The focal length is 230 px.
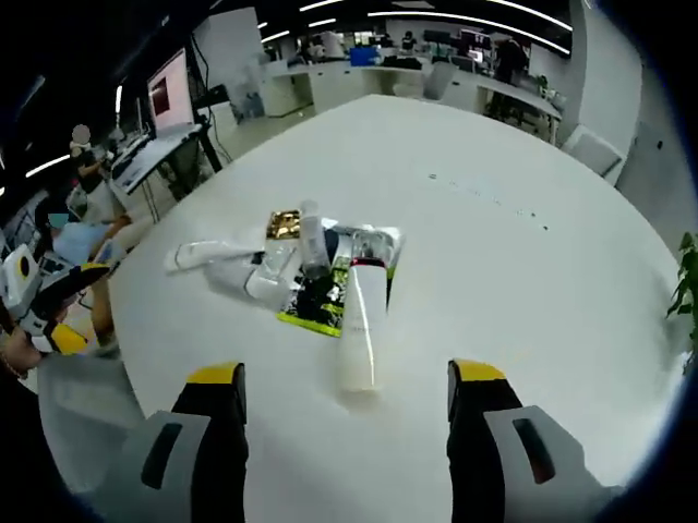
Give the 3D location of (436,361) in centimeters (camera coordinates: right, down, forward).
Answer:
(9.1, 9.7, 20.2)

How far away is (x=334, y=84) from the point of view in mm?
2050

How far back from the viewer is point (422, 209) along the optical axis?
1.084ft

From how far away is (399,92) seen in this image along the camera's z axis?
6.684 ft

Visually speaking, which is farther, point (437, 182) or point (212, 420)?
point (437, 182)

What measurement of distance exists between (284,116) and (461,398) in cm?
395.0

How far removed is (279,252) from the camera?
1.018 ft

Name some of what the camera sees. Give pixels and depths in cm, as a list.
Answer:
- green-edged packet (312, 318): 24.5 cm
- long white bottle (360, 327): 19.1 cm

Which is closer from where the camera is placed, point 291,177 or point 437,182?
point 437,182

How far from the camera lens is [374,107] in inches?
26.91

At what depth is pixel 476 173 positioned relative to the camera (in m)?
0.381

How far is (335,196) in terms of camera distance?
0.372 meters

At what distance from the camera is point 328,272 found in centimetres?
26.6

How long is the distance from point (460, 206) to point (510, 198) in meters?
0.121

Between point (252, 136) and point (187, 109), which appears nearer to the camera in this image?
point (187, 109)

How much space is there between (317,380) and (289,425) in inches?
2.21

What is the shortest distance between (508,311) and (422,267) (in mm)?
122

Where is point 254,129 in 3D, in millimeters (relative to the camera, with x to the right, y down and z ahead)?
(-1353, -2009, 2851)
